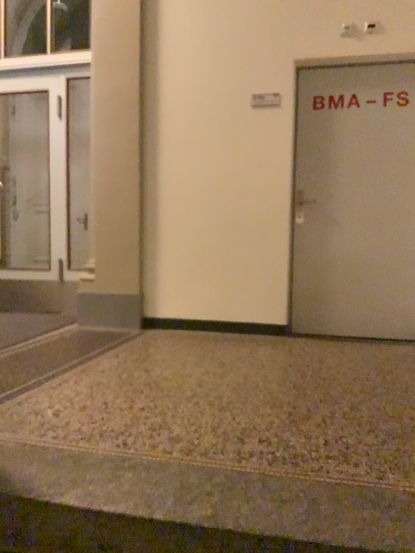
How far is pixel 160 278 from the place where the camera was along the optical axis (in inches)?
145

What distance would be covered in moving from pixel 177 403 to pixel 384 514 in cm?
97

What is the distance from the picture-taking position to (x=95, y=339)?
322 centimetres

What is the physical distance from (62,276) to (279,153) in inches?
93.4

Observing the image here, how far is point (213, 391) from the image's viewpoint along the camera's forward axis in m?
2.16

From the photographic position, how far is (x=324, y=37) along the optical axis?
3.33m

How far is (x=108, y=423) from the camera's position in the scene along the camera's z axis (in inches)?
68.9

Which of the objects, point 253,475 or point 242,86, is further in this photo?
point 242,86

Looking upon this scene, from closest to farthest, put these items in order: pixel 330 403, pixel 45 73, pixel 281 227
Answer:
pixel 330 403 < pixel 281 227 < pixel 45 73

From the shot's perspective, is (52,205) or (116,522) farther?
(52,205)

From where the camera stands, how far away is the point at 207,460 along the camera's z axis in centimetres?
149

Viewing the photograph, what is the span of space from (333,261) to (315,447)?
2.11 meters

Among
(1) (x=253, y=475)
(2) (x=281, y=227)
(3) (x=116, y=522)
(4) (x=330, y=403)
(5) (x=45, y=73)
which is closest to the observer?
(3) (x=116, y=522)

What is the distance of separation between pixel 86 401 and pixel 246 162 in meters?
2.20

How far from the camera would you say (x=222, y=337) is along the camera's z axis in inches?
133

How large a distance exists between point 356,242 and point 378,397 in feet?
5.27

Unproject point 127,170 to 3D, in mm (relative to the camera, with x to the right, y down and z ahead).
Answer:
(-627, -791, 3689)

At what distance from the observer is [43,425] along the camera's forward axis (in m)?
1.72

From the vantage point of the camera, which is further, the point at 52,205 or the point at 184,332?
the point at 52,205

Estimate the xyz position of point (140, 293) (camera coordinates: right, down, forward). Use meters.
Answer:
(-0.53, 0.19, 3.75)

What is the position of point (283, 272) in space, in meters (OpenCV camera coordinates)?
(0.57, 0.01, 3.47)

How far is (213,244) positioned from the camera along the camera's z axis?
3.58 metres

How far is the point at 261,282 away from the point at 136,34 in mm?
2172
